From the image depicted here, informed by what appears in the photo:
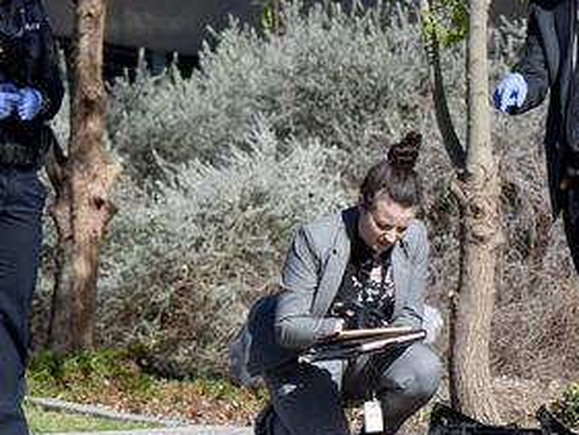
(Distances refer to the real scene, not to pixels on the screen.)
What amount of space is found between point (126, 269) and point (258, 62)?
10.6ft

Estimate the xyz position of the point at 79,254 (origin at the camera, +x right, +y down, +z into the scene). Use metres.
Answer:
(-1.06, 0.19, 27.30)

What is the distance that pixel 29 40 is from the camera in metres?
17.6

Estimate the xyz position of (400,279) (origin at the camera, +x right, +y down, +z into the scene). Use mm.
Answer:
(389, 216, 18938)

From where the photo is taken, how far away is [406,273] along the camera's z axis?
18984 millimetres

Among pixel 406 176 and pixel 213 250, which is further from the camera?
pixel 213 250

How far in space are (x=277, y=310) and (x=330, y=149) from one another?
10.5 metres

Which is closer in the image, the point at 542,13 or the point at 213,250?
the point at 542,13

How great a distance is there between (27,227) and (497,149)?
1054 cm

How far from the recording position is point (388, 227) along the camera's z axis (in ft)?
60.9

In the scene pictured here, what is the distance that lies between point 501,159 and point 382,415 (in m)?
9.16

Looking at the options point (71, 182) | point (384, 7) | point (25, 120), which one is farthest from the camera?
point (384, 7)

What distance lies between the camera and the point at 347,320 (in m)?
18.7

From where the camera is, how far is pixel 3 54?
17.5 metres

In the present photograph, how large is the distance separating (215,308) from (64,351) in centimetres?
98

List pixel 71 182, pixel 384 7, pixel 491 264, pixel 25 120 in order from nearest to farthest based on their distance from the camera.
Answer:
pixel 25 120, pixel 491 264, pixel 71 182, pixel 384 7

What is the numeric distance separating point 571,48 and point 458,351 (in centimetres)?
461

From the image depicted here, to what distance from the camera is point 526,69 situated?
1807 centimetres

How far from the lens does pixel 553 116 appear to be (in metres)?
18.1

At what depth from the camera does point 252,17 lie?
40.5 metres

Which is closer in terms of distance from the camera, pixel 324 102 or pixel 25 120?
pixel 25 120

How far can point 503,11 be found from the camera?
117ft

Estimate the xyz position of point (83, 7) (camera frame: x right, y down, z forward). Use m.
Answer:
(-1.03, -1.05, 27.20)
